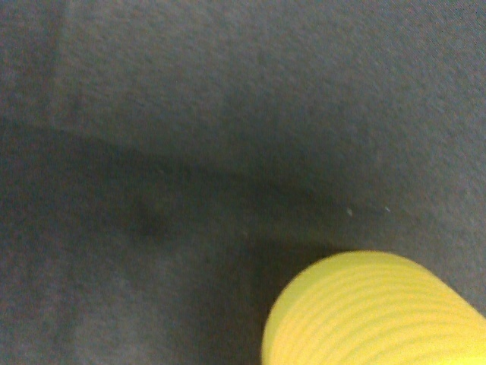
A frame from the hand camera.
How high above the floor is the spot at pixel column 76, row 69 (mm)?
0mm
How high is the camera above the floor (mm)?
169mm
